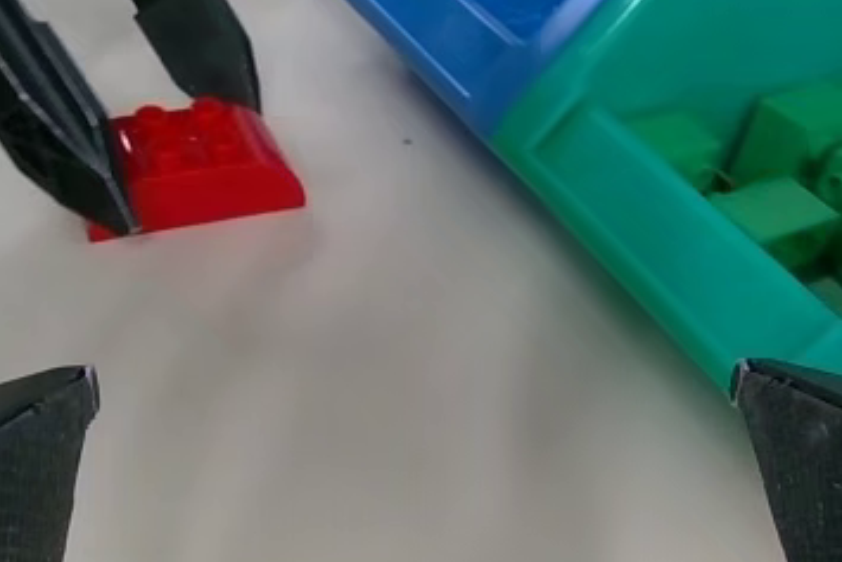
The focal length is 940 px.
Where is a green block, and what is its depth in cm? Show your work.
Pixel: (776, 212)
Edge pixels: (748, 187), (823, 250)
Span in the image = √((823 - 748)² + (250 - 187)²) = 98 px
Real span ≈ 2.5 cm
Distance from the camera = focal length × real span / span in the image = 940 × 2.5 / 98 = 24.0 cm
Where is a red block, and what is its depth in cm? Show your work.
Pixel: (202, 164)
Edge pixels: (199, 100), (220, 219)
Span in the image = √((220 - 199)² + (219 - 100)²) = 121 px
Real span ≈ 3.4 cm
Distance from the camera = focal length × real span / span in the image = 940 × 3.4 / 121 = 26.4 cm
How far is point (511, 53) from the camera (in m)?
0.26
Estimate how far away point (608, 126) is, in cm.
23.8
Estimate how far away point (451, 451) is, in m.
0.21
